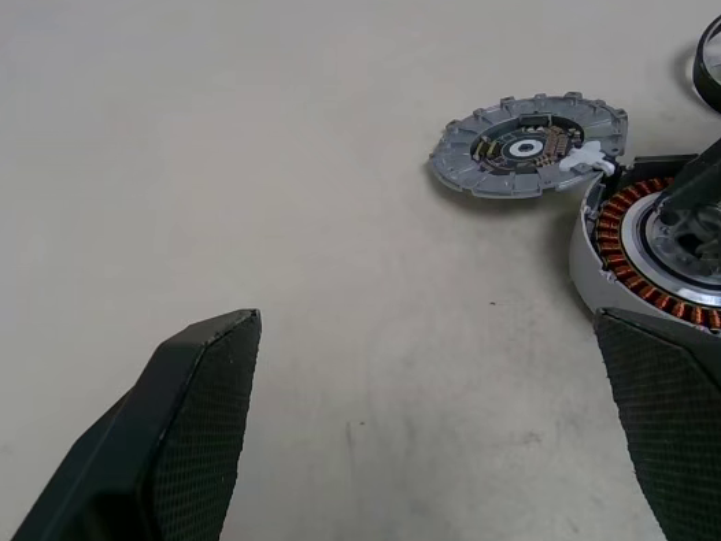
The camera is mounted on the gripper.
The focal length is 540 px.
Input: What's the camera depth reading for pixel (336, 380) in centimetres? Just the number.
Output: 20.7
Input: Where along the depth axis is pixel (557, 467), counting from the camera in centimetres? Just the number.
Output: 18.1
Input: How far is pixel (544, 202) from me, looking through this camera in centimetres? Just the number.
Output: 25.3
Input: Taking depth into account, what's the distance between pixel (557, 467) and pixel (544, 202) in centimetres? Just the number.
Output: 12.4
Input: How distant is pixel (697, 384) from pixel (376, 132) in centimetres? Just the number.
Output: 24.5
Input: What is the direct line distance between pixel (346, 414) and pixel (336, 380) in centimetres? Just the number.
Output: 1.4
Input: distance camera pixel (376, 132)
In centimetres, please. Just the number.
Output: 29.6
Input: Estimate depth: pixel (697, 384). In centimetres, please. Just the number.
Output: 7.1
